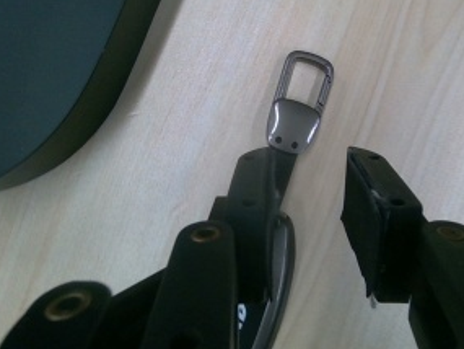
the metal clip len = 1.7in
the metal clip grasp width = 0.8in
